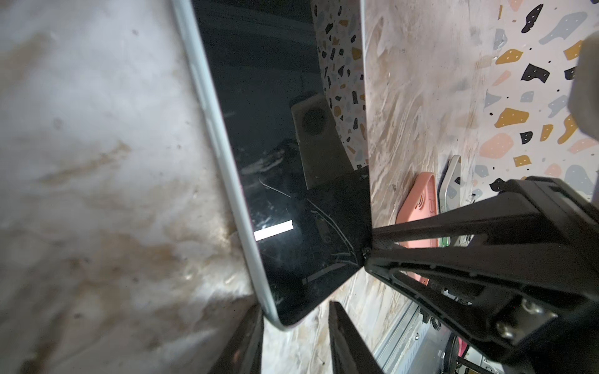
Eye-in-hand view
The depth of point column 369, row 142 is 14 cm.
In the depth comparison of point column 417, row 87 and point column 387, row 40, the closer one is point column 387, row 40.
The depth of point column 447, row 28 is 22 cm.
